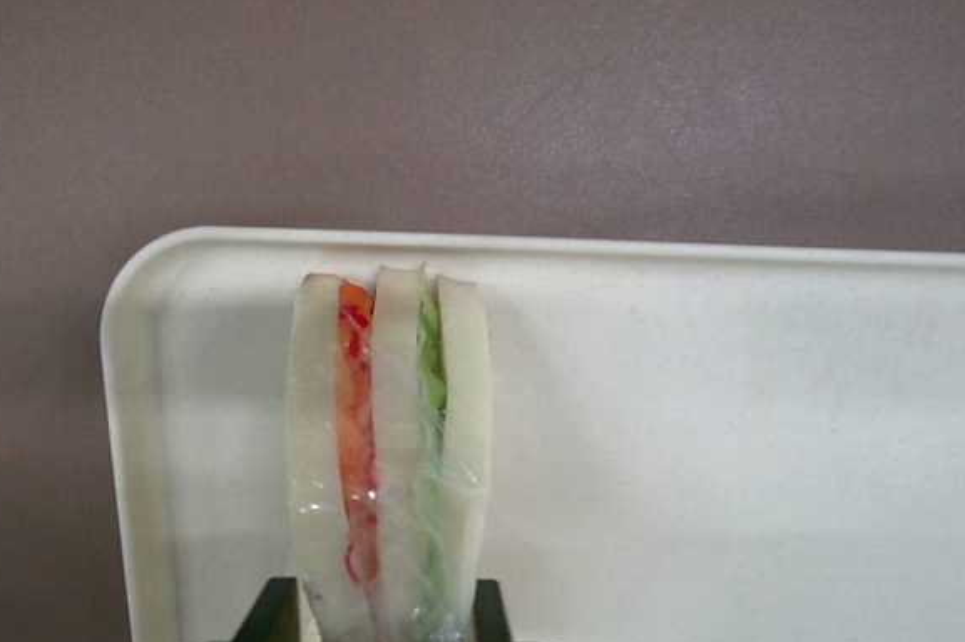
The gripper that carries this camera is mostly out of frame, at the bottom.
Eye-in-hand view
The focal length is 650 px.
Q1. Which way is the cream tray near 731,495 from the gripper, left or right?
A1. From what I can see, right.

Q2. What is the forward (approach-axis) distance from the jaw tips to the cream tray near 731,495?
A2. Approximately 3.5 cm.

